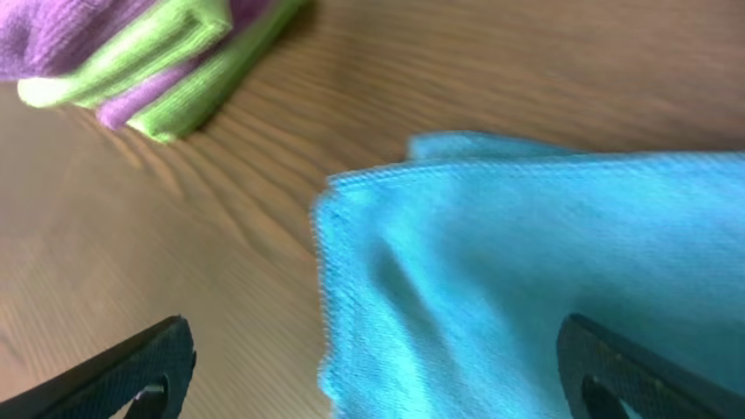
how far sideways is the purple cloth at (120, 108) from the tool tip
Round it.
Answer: I'd say 16 cm left.
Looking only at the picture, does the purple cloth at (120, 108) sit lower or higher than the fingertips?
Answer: The purple cloth at (120, 108) is higher in the picture.
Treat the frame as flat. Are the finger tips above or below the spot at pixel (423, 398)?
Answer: The finger tips appear above the spot at pixel (423, 398) in the frame.
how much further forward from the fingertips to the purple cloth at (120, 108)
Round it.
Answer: Roughly 17 cm.
